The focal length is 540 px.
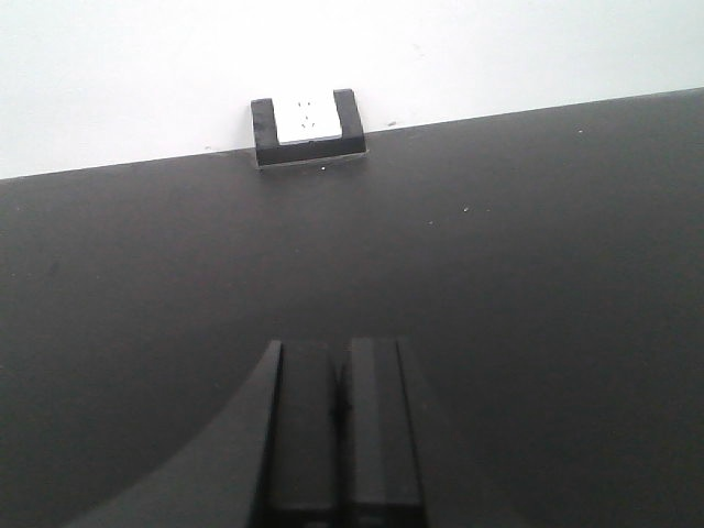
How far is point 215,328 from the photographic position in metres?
0.418

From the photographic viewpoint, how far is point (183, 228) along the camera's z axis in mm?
583

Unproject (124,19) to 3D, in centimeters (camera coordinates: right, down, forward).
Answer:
(-27.9, -28.7, 70.9)

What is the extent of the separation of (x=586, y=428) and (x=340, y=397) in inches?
9.37

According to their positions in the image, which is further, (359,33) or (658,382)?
(359,33)

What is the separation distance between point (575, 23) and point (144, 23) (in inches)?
23.76

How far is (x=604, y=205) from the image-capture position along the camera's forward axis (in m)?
0.542

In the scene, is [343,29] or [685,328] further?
[343,29]

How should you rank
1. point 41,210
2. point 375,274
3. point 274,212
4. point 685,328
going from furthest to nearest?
1. point 41,210
2. point 274,212
3. point 375,274
4. point 685,328

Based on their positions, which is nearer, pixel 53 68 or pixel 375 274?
pixel 375 274

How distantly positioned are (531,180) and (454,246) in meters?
0.173

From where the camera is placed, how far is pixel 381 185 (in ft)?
2.092

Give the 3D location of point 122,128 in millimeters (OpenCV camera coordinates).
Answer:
(-308, -159, 773)

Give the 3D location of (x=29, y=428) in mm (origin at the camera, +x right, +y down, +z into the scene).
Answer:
(-194, 117, 341)

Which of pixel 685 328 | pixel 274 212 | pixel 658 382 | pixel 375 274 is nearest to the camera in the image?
pixel 658 382

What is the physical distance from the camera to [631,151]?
0.660 meters

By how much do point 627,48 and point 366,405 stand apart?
903 millimetres

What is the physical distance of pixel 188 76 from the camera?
754mm

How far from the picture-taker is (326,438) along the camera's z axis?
0.085m

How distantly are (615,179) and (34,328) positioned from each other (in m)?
0.580

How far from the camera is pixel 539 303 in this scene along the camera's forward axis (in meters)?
0.408

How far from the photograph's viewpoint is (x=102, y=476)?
30.4cm

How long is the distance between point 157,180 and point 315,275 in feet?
1.135
